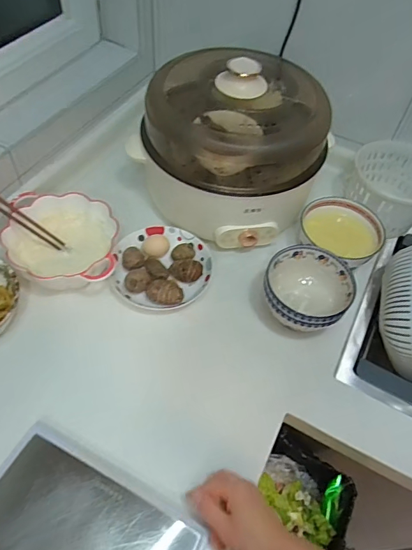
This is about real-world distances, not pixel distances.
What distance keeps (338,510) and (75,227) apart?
654mm

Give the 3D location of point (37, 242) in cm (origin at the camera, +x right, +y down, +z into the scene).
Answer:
(-30.0, -5.8, 73.7)

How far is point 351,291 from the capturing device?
66.6cm

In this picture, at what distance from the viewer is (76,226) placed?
77.4 centimetres

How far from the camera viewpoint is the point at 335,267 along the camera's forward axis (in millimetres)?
696

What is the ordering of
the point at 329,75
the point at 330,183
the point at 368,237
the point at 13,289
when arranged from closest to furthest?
1. the point at 13,289
2. the point at 368,237
3. the point at 329,75
4. the point at 330,183

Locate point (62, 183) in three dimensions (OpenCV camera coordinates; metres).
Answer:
(-0.294, -0.187, 0.849)

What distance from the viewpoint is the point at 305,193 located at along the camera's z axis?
32.20 inches

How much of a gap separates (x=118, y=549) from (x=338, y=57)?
910 millimetres

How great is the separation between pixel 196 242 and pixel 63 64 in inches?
18.85

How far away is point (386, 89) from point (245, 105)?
0.29m

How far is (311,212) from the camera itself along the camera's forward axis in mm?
802

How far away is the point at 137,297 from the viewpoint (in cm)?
71.8

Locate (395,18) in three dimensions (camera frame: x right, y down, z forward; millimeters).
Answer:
(334, -454, 733)

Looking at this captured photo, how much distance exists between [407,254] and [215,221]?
335mm

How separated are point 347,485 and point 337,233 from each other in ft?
1.43

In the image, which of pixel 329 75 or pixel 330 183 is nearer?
pixel 329 75

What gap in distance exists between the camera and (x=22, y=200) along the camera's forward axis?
72.9 centimetres

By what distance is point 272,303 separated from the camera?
0.64m

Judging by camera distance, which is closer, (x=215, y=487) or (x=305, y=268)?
(x=215, y=487)

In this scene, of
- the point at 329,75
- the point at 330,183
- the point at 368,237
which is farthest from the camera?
the point at 330,183

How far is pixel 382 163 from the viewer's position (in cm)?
87.1

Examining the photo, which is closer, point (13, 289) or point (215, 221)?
point (13, 289)
